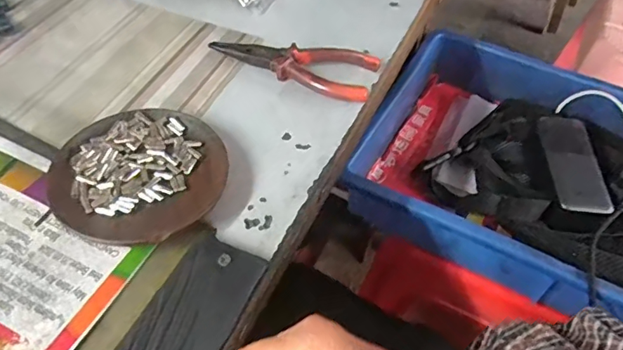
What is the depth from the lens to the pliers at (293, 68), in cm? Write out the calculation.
Opposite edges: (212, 48), (367, 87)
True size across the line of sight ~ 14.0 cm
Apparent size = sqrt((367 - 212)**2 + (87 - 48)**2) = 160 px
Focal length ~ 490 px
Distance = focal length * true size / apparent size = 490 * 14.0 / 160 = 42.9 cm
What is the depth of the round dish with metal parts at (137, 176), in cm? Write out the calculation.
Opposite edges: (46, 174), (228, 174)
True size across the line of sight ~ 12.5 cm
Apparent size = 228 - 46 = 182 px
Distance = focal length * true size / apparent size = 490 * 12.5 / 182 = 33.7 cm
